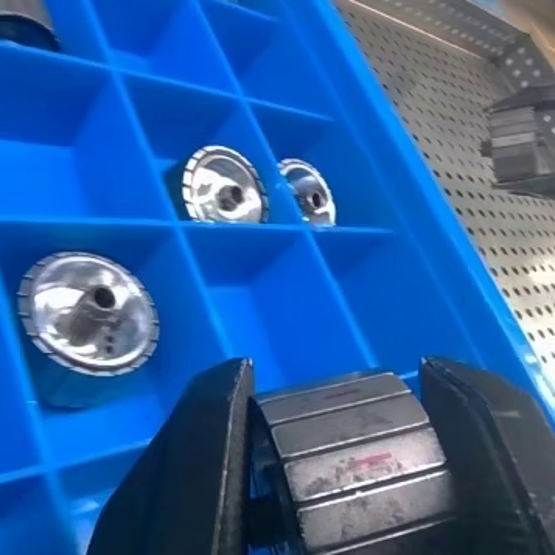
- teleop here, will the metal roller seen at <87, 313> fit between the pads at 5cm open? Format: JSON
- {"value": true}
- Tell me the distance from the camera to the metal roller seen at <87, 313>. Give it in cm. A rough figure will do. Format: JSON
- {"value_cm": 14}
